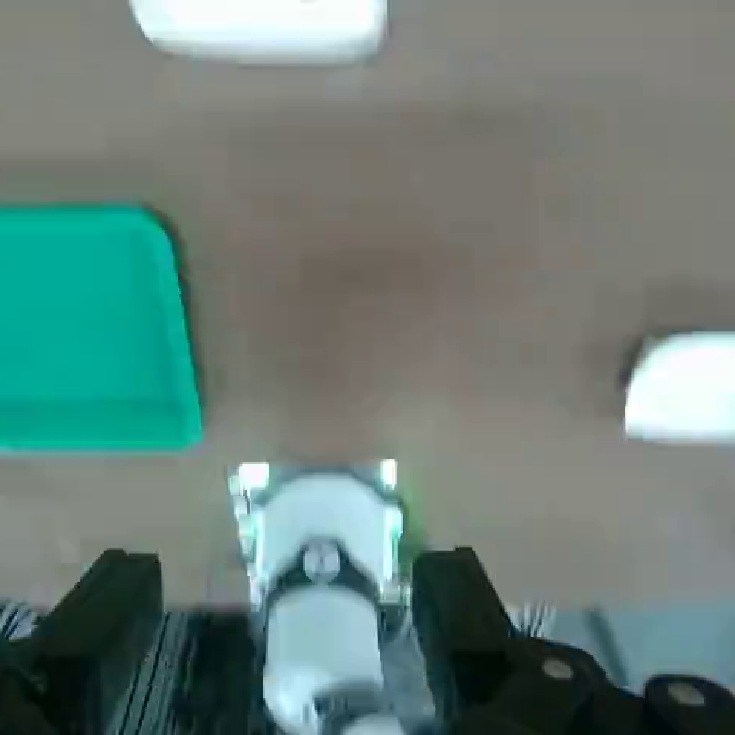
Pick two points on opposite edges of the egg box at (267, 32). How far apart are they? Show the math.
Real span ≈ 17.1 cm
Edge pixels: (143, 32), (386, 32)
Span in the image = 386 - 143 = 243 px
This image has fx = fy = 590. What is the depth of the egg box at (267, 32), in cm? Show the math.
Distance from the camera = focal length × real span / span in the image = 590 × 17.1 / 243 = 41.5 cm
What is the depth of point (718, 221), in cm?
51.2
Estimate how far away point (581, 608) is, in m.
0.835
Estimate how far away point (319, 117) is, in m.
0.468
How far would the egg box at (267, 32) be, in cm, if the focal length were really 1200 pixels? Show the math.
Distance from the camera = focal length × real span / span in the image = 1200 × 17.1 / 243 = 84.4 cm
